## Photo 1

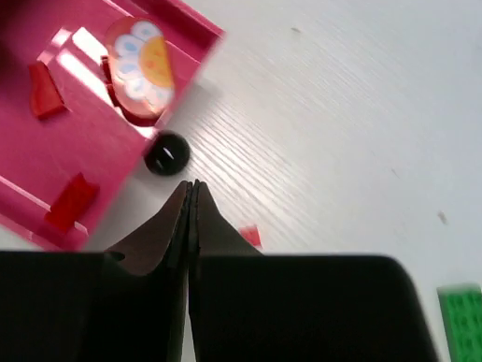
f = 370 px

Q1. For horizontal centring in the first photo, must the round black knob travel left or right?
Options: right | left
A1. right

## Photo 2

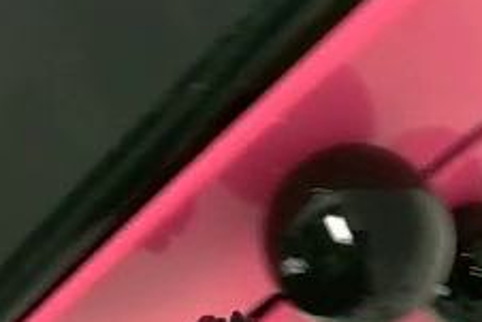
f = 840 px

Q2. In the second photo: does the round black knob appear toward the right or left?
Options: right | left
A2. right

